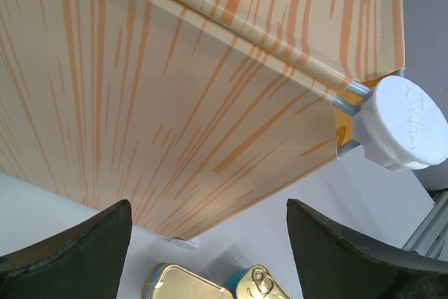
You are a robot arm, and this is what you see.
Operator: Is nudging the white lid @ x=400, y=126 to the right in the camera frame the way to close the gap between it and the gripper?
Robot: no
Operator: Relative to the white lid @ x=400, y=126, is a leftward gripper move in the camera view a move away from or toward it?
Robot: away from
